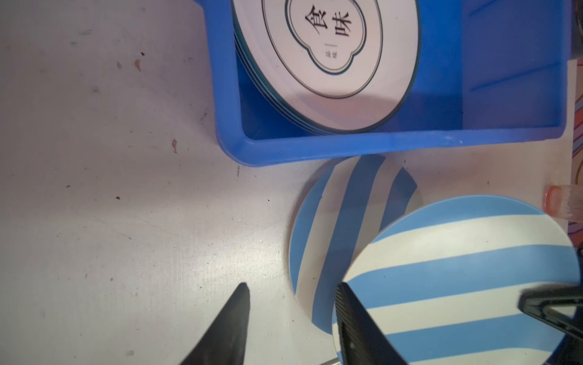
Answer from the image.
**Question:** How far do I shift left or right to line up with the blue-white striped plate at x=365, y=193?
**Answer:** 9.0 cm to the right.

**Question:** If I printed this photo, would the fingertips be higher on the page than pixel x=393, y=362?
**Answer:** Yes.

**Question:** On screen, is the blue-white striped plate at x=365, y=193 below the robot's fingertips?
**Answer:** No.

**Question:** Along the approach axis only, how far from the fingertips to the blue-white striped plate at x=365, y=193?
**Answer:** Approximately 14.8 cm.

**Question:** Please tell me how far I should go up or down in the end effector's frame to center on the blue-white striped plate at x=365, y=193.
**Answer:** 3.5 cm down.

